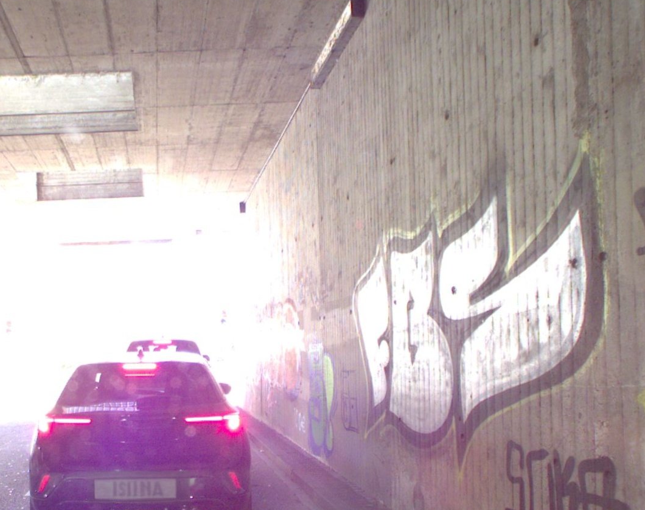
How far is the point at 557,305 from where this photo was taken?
3.48 metres

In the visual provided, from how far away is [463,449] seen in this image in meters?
4.25

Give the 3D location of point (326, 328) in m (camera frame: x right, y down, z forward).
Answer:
(-0.01, 0.91, 7.38)

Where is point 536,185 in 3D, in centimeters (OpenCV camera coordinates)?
(107, -33, 370)

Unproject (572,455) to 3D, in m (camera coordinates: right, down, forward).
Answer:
(1.19, 1.02, 3.28)

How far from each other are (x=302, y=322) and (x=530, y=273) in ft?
17.0

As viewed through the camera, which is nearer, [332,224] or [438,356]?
[438,356]

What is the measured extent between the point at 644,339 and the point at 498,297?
108cm

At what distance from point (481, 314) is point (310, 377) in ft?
14.2

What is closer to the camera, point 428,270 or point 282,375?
point 428,270

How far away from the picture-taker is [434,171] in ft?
16.0

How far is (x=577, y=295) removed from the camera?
3.33m

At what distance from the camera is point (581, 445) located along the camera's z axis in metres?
3.21

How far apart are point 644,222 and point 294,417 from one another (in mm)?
6802

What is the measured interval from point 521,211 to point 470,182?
0.64 m

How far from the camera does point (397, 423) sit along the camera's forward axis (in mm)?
5362

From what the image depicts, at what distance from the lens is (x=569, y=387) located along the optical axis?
3.33m

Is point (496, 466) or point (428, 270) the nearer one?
point (496, 466)

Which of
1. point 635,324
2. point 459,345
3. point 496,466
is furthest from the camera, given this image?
point 459,345

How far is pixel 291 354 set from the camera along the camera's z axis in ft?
30.5

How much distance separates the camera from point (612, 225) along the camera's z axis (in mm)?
3157

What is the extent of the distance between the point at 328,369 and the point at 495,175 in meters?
3.88

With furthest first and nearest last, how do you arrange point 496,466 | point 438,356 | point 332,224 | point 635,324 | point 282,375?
point 282,375 > point 332,224 > point 438,356 > point 496,466 > point 635,324
